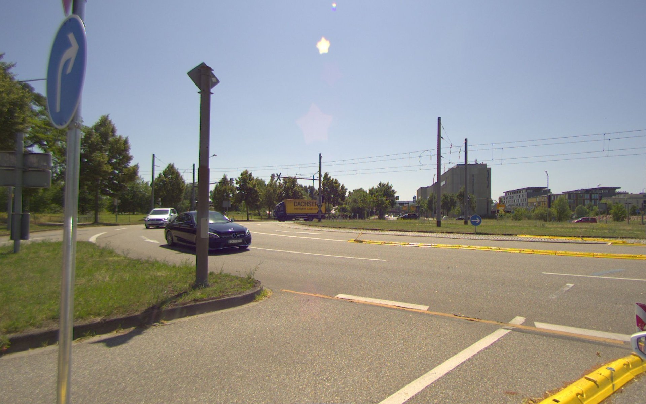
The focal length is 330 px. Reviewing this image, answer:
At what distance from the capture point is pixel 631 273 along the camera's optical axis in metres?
7.42

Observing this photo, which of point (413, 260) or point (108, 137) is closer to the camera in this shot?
point (413, 260)

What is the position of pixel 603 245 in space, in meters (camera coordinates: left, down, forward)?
(-10.55, 1.49, 12.59)

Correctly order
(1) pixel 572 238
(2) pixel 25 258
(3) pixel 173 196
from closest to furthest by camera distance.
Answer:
(2) pixel 25 258
(1) pixel 572 238
(3) pixel 173 196

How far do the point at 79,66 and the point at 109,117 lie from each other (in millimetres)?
42177

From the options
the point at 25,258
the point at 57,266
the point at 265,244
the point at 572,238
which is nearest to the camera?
the point at 57,266

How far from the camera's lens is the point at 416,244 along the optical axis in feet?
40.6

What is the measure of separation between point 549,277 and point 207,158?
721cm

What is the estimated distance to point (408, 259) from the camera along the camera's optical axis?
9331 millimetres

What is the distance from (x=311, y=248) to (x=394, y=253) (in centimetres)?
281

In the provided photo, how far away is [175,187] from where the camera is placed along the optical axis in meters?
58.5

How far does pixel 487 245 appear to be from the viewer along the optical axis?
11969mm

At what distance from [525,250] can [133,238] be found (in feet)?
52.3

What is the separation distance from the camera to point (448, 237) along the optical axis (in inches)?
601

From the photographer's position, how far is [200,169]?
5713 millimetres

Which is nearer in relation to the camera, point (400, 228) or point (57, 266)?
point (57, 266)

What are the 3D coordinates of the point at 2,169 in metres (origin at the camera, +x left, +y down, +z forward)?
(9.41, -0.99, 9.66)

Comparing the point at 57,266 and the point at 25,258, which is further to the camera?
the point at 25,258

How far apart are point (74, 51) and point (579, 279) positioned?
8.52m

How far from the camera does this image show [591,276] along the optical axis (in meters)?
7.05

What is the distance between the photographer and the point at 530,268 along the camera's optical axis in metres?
7.92

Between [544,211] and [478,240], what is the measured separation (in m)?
74.3

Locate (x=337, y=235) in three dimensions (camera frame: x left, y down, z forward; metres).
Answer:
(-0.60, 1.46, 16.42)
